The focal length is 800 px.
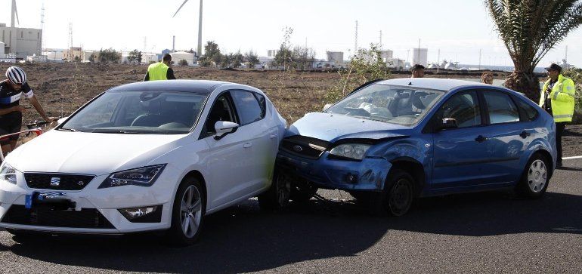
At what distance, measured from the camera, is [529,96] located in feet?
76.5

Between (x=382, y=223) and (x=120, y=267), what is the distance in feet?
10.9

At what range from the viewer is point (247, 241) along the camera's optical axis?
7629 millimetres

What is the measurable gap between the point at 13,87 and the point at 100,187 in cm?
387

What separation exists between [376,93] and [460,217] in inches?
79.8

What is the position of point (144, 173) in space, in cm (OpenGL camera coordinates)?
(-125, -32, -681)

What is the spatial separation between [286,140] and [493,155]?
2710 mm

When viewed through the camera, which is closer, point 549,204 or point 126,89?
point 126,89

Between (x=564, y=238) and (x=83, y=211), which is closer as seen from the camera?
(x=83, y=211)

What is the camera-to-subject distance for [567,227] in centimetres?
889

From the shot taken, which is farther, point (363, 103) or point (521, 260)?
point (363, 103)

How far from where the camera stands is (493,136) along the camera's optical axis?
10.1 meters

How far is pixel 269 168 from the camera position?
29.8 feet

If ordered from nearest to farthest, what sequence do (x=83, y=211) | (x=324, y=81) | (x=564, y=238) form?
(x=83, y=211), (x=564, y=238), (x=324, y=81)

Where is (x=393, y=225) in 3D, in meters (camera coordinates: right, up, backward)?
(1.12, -0.96, -8.66)

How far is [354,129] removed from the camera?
9133mm

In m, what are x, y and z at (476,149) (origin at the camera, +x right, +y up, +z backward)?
(2.30, -0.15, -9.88)

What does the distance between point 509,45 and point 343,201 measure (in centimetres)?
1532

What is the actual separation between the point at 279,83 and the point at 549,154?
10.9 metres

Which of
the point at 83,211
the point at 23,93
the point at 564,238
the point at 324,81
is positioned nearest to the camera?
the point at 83,211

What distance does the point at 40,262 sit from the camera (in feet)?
21.4

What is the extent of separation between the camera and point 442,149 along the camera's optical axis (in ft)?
31.1

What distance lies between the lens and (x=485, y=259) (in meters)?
7.21
